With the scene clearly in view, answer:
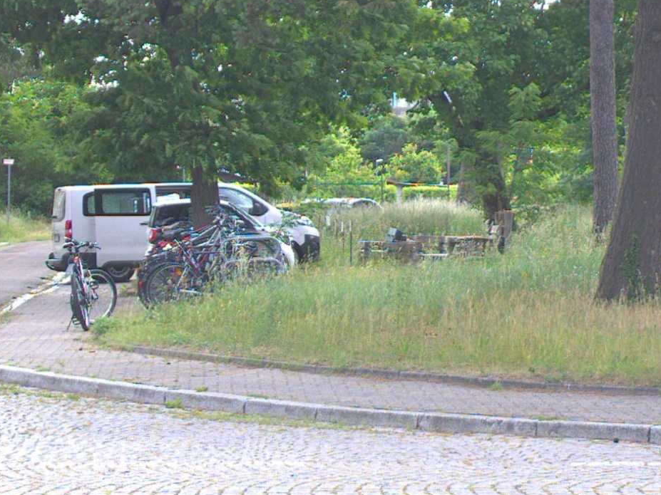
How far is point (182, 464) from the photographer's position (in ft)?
45.7

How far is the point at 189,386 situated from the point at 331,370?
56.6 inches

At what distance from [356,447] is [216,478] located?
2.27 meters

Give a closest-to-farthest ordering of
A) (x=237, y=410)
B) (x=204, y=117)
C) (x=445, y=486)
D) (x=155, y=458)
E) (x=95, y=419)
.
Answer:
(x=445, y=486)
(x=155, y=458)
(x=95, y=419)
(x=237, y=410)
(x=204, y=117)

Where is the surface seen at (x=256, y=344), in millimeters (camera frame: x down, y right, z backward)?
(868, -664, -21995)

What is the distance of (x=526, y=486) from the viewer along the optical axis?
1268cm

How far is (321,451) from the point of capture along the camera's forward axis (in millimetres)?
15029

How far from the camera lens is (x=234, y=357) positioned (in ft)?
70.6

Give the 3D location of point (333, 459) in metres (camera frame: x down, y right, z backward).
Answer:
(1.23, 0.02, -14.28)

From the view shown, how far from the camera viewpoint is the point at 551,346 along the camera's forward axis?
19984mm

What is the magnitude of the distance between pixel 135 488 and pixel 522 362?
7.16 m

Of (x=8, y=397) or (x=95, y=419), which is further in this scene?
(x=8, y=397)

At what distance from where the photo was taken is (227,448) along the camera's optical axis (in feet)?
49.8

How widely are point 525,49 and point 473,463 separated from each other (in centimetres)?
4547

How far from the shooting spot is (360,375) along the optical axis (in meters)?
19.9

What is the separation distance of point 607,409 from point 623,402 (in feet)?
1.68

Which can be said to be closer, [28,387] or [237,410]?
[237,410]

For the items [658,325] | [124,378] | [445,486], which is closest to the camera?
[445,486]

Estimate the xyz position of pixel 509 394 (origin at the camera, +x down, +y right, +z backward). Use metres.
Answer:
(1.10, 1.35, -18.39)

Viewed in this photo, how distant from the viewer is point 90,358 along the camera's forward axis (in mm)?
22701

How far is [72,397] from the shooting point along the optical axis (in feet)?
64.0

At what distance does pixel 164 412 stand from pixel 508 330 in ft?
17.0
